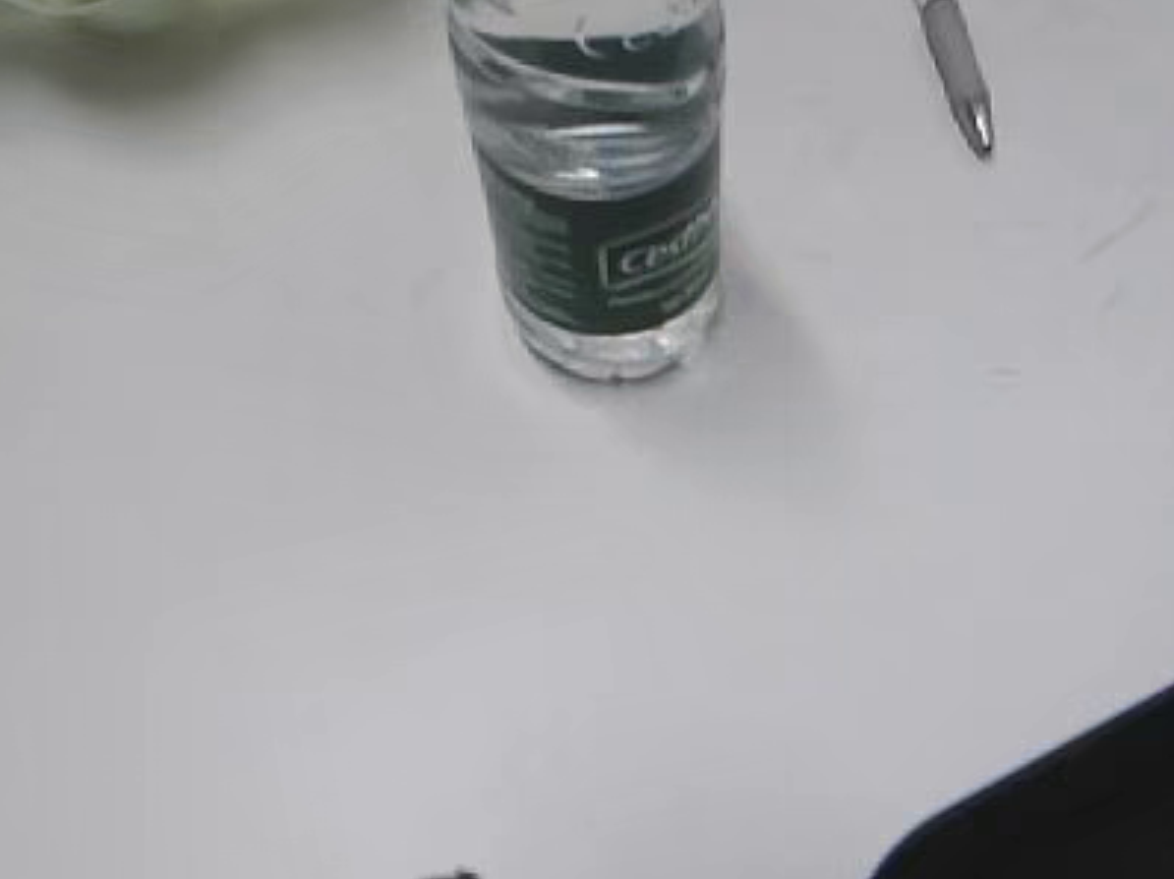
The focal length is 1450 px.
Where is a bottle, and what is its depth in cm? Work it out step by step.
Location: (600, 160)
Endpoints: (476, 160), (721, 160)
Span in the image = 721 - 476 = 245 px
Physical span ≈ 5.3 cm
Distance = focal length × physical span / span in the image = 1450 × 5.3 / 245 = 31.4 cm
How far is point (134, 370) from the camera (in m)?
0.379
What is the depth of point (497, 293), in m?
0.394
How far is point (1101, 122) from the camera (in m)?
0.428
